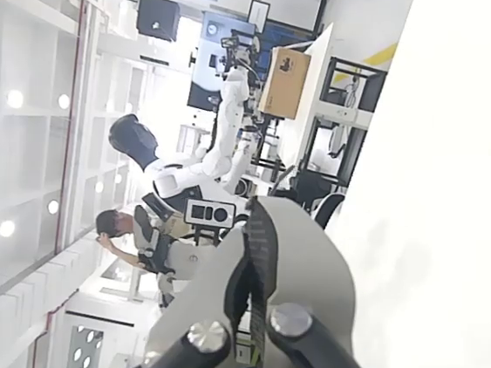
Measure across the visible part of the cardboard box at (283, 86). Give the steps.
Real span ≈ 30.4 cm
Edges: (277, 116), (292, 49)
Span in the image = √((292 − 277)² + (116 − 49)²) = 69 px
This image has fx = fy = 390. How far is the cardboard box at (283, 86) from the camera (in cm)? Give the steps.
Depth = focal length × real span ÷ span in the image = 390 × 30.4 ÷ 69 = 171.8 cm
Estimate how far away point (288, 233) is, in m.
0.109
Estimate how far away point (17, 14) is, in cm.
411.0
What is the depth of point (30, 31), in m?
4.292
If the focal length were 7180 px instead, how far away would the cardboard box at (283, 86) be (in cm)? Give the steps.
Depth = focal length × real span ÷ span in the image = 7180 × 30.4 ÷ 69 = 3163.4 cm
